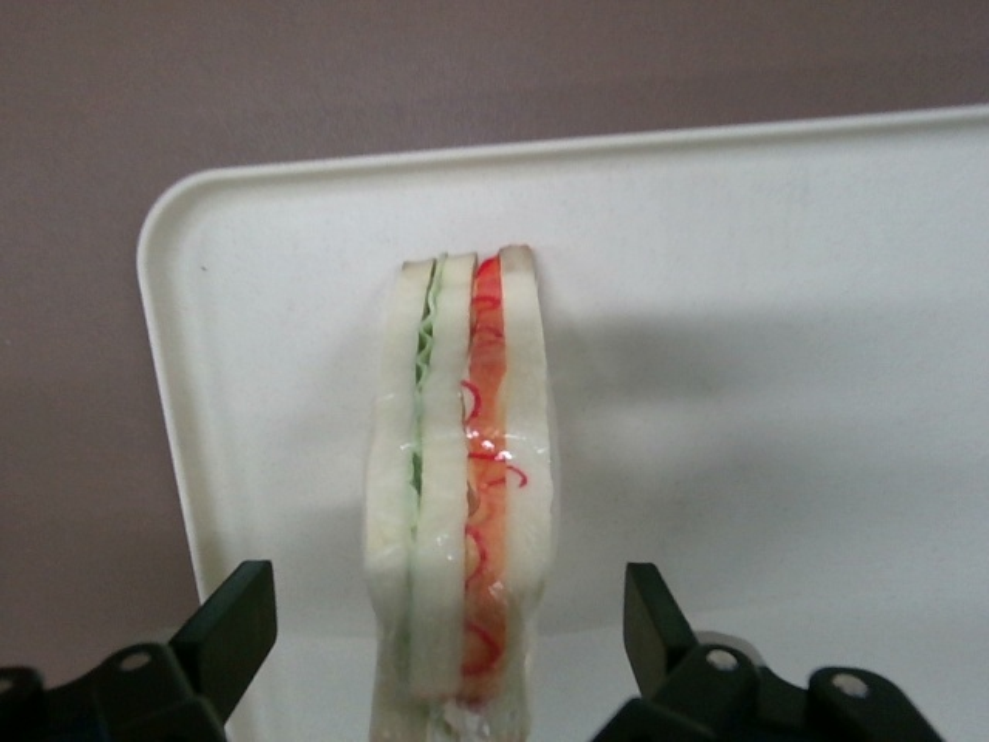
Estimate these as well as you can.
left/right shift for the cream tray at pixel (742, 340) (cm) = 10.0 right
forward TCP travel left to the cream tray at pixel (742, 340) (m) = 0.061
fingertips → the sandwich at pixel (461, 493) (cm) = 3.2
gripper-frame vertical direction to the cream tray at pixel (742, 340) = up
